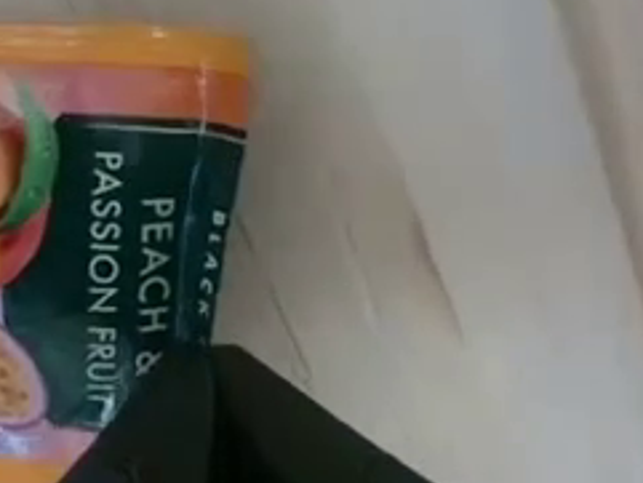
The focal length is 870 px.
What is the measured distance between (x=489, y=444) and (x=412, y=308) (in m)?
0.025

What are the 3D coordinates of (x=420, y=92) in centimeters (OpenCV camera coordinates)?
(1.2, -2.0, 12.0)

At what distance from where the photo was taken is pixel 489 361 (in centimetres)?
13.4

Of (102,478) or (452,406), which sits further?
(452,406)

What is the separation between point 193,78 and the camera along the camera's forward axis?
0.105 m

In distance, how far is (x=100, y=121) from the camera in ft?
0.344

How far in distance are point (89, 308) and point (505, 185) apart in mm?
59

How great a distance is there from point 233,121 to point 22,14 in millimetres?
32

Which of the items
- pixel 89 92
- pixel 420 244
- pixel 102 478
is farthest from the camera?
pixel 420 244

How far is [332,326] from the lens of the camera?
129 mm

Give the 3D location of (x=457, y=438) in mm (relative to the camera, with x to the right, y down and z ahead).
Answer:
(19, 29, 138)

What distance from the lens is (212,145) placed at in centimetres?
10.8

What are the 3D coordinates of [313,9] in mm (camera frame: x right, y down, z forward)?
(-1, -30, 115)

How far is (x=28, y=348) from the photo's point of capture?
0.364 ft

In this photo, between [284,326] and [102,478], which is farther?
[284,326]

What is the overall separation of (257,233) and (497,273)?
3.4 cm

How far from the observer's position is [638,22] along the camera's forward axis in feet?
0.402

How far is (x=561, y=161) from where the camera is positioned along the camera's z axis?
0.415 ft

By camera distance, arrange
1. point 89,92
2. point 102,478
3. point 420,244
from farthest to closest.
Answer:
point 420,244 > point 89,92 > point 102,478

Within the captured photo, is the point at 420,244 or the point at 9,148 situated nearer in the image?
the point at 9,148

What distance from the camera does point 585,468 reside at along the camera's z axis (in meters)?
0.142

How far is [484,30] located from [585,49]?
14 mm

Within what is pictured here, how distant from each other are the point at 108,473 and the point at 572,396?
0.087 metres
